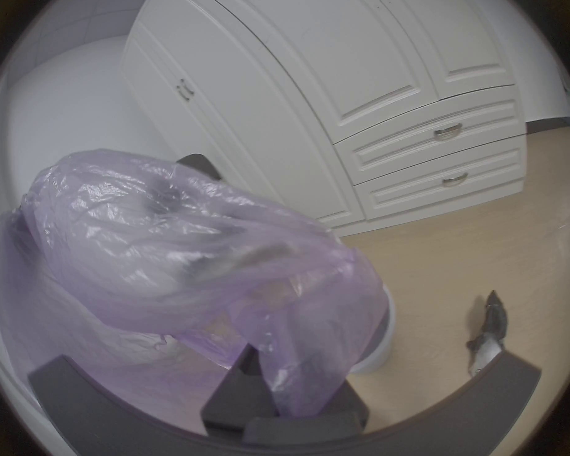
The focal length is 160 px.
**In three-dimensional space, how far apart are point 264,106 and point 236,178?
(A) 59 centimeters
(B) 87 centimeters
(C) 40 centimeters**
C

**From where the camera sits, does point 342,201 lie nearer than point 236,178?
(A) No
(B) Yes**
B

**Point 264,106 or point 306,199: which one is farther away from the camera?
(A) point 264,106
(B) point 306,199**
B

